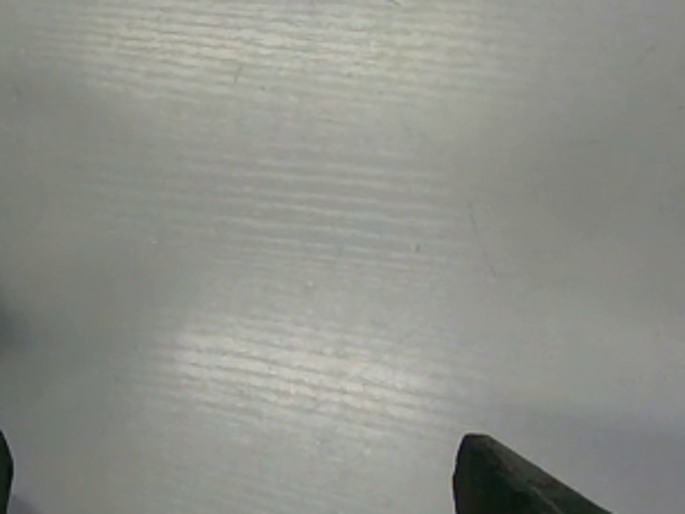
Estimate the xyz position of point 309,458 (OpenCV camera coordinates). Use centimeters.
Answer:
(-1.1, 6.5, 28.0)

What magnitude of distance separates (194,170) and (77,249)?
54 mm

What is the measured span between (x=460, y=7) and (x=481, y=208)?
0.05m

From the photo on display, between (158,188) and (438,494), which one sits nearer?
(438,494)

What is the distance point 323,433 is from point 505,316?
6.8cm

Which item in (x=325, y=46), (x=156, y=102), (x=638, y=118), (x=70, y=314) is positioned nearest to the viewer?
(x=638, y=118)

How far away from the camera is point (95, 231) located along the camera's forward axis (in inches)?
11.68

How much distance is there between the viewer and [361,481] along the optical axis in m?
0.28

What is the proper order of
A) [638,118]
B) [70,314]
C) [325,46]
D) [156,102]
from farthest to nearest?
[70,314] > [156,102] > [325,46] > [638,118]

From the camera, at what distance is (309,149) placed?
0.882 feet

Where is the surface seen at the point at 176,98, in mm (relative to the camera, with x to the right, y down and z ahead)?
(-53, -50, 281)

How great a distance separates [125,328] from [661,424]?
0.17 metres

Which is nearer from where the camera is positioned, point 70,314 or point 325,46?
point 325,46

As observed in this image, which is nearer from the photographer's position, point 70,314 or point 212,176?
point 212,176

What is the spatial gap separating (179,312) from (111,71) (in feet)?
0.27

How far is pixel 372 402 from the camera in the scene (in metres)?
0.27

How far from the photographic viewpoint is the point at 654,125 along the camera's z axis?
0.781 feet

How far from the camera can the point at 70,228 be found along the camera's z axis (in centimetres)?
30.0

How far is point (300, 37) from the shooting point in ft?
0.87

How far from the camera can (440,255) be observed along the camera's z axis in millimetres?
259

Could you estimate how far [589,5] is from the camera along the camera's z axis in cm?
24.0

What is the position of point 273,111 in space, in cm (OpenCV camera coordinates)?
(-2.1, -4.3, 27.1)

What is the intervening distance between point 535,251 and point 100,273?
5.66 inches
